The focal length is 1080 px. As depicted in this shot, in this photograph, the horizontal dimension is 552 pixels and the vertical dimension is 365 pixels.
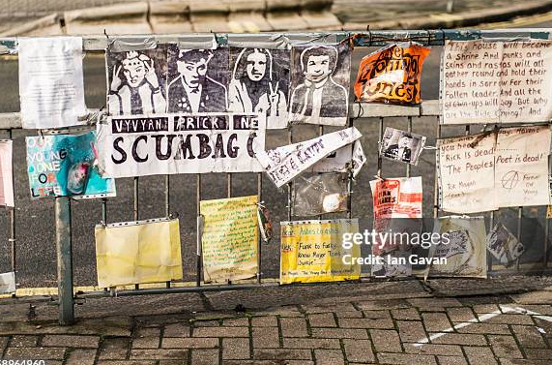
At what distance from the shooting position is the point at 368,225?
8460 mm

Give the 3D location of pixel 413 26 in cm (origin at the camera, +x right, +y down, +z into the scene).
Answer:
(209, -237, 1645)

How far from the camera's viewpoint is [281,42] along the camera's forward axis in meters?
6.21

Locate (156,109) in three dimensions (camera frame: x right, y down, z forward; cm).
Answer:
(-68, -41, 614)

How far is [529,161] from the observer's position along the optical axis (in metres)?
6.71

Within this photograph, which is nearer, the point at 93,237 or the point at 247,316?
the point at 247,316

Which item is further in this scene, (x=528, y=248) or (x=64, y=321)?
(x=528, y=248)

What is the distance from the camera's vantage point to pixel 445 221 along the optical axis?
6733mm

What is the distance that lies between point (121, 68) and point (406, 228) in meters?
2.02

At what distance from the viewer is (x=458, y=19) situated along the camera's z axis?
55.2 ft

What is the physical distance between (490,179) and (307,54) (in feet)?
4.65

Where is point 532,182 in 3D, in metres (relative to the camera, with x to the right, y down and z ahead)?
(1.60, 0.00, 6.75)

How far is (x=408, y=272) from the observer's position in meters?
6.76

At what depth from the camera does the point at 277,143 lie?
403 inches

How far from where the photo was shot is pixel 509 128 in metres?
6.62

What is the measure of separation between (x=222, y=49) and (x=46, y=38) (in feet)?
3.21

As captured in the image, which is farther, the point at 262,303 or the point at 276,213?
the point at 276,213

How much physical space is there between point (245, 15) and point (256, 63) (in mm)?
10398

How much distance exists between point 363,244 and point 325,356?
4.42ft

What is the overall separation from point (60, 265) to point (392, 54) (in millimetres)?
2295

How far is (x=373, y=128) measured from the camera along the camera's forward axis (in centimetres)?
1111
